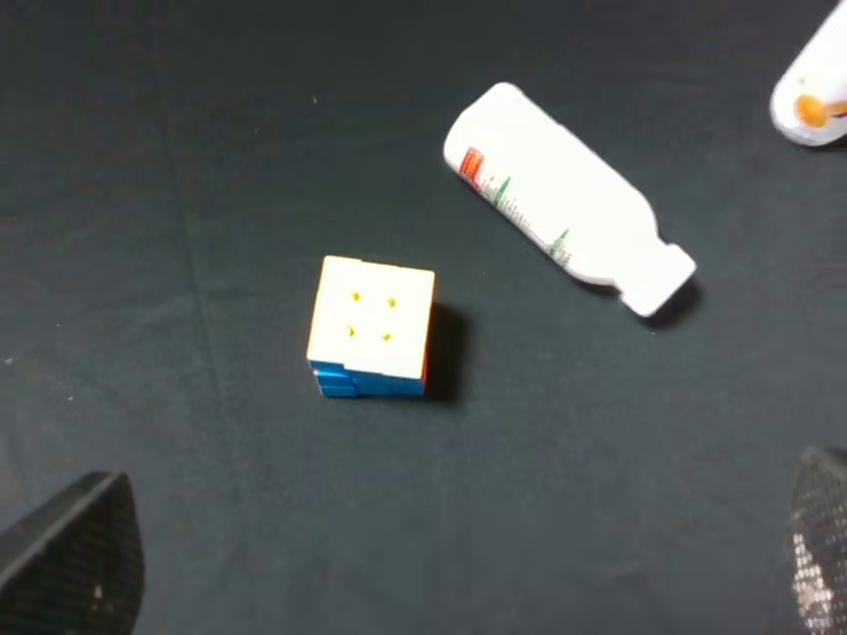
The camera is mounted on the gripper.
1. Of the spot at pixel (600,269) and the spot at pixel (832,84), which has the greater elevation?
the spot at pixel (832,84)
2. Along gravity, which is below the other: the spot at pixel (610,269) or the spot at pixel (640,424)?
the spot at pixel (640,424)
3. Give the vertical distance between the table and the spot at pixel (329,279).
5.8 centimetres
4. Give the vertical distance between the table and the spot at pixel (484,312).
0.0 centimetres
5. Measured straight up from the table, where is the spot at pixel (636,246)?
3.9 centimetres
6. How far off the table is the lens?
43.2 centimetres
